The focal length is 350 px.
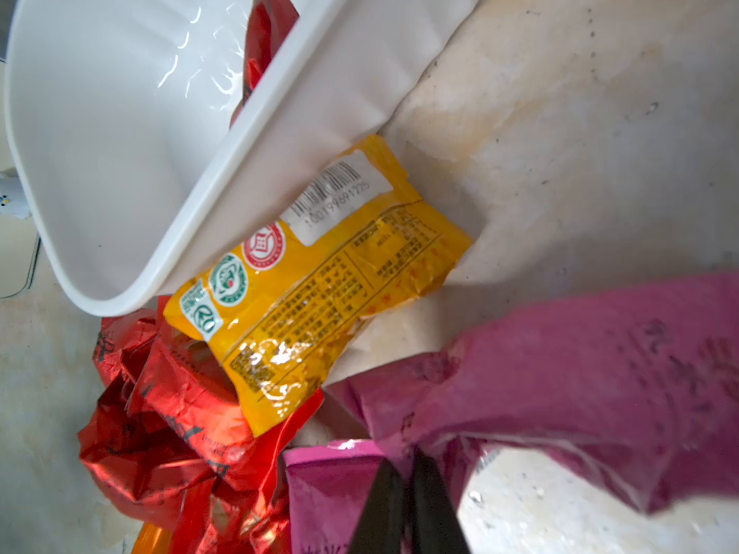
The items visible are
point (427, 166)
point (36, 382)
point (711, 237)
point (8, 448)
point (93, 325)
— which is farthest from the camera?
point (8, 448)

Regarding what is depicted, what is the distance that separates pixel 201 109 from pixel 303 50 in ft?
0.483

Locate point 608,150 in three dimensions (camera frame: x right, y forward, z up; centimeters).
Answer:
(7.9, 11.1, 3.9)

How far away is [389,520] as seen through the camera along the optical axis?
0.231 feet

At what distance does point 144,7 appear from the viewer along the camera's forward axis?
7.64 inches

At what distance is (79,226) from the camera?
0.514 ft

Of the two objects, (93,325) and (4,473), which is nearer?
(93,325)

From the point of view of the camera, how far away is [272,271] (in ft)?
0.351

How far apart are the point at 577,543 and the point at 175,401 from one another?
5.97 inches

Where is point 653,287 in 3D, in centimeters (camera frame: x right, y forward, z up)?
(8.5, 10.0, -0.3)

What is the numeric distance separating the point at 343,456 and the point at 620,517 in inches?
3.79

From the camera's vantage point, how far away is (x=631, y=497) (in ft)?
0.335

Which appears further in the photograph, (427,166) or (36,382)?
(36,382)

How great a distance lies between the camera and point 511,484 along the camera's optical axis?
0.124m

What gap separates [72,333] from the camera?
28.4cm

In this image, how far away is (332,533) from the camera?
0.124 metres
